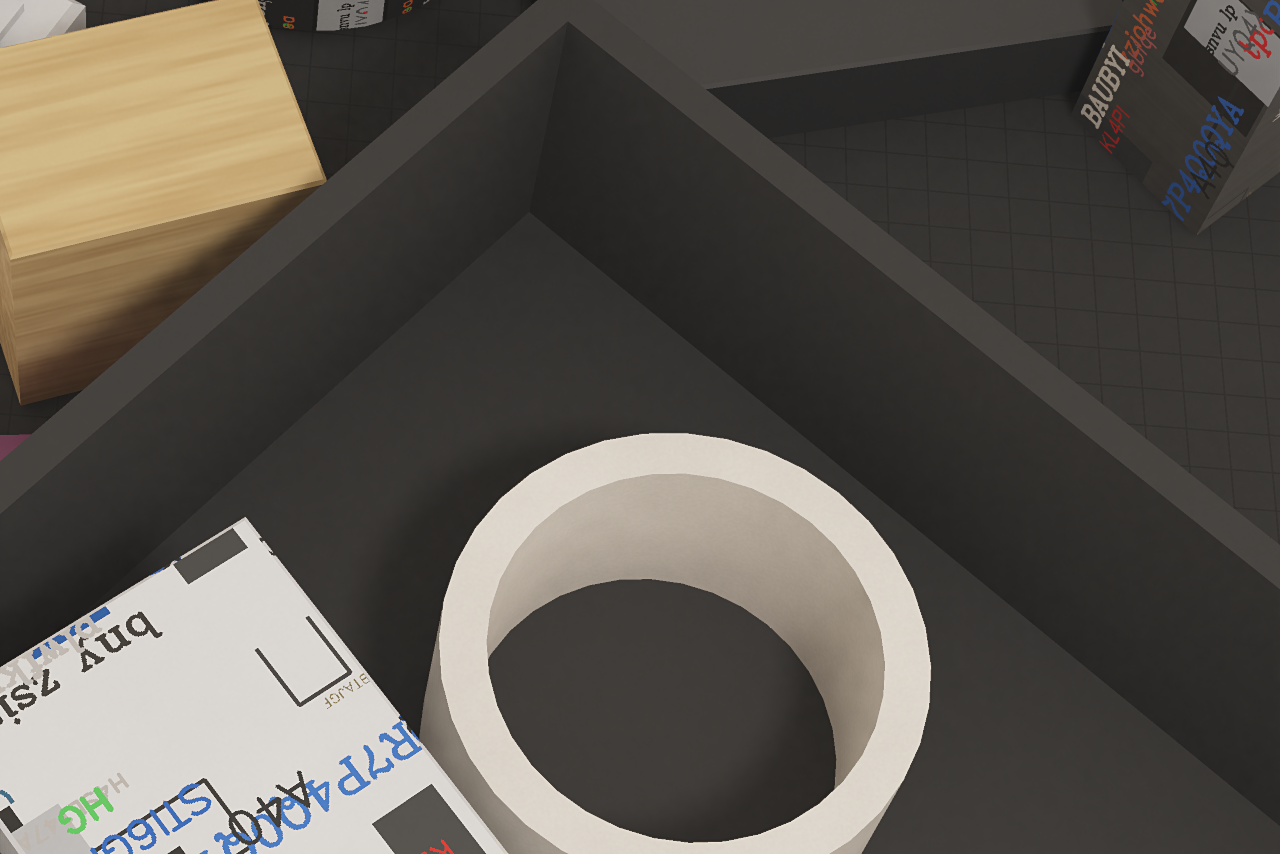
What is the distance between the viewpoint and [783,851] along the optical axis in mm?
574

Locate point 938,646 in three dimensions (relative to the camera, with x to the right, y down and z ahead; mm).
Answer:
(62, 46, 652)

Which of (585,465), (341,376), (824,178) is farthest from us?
(824,178)

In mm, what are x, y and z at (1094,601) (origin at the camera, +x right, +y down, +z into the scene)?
(92, 35, 635)

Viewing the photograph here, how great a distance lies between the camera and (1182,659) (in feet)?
2.056

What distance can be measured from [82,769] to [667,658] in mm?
150

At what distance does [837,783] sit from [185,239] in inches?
6.68

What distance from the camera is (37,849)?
0.524m

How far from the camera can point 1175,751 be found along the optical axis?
2.127ft

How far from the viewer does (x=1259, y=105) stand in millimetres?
670

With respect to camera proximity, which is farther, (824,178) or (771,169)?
(824,178)

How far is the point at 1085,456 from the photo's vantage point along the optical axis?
1.976 feet

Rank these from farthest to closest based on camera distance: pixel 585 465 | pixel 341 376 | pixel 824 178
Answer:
pixel 824 178, pixel 341 376, pixel 585 465

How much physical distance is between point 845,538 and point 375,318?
11.4cm

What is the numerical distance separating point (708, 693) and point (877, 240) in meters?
0.101

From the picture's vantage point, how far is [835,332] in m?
0.635

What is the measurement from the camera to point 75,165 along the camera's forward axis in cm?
61.2

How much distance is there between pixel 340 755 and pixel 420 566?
10.9cm

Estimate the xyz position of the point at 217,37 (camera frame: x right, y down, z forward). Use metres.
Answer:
(-0.085, -0.078, 0.630)

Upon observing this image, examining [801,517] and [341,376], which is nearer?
[801,517]

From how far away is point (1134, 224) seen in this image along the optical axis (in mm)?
714

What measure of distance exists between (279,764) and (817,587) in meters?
0.132
